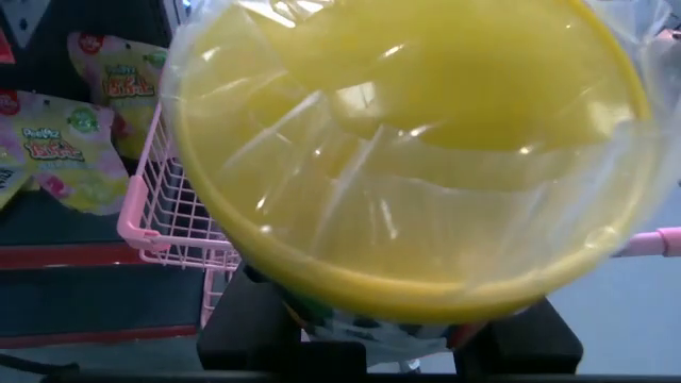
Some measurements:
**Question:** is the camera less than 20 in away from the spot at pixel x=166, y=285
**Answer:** Nope.

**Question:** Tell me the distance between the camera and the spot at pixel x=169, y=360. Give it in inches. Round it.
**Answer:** 35 in.

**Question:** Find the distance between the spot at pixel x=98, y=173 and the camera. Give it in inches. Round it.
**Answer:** 20 in.

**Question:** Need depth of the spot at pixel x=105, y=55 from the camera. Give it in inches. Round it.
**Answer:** 21 in.

